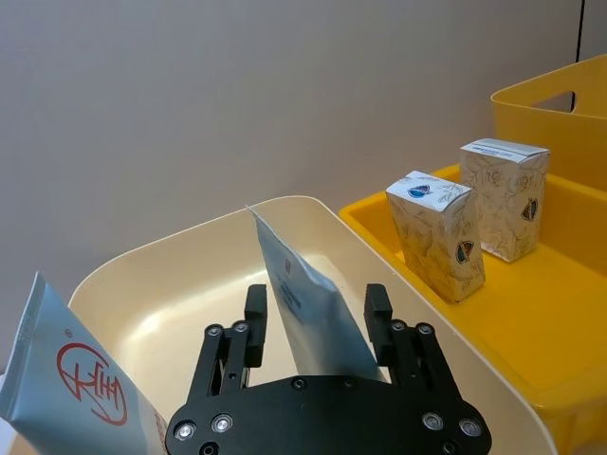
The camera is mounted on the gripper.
1. Measure the width of the small carton at [432, 208] from the image.
approximately 6.4 centimetres
2. Please, the length of the small carton at [432, 208]?
approximately 10.7 centimetres
3. distance from camera to the small carton at [432, 208]?
approximately 26.8 centimetres
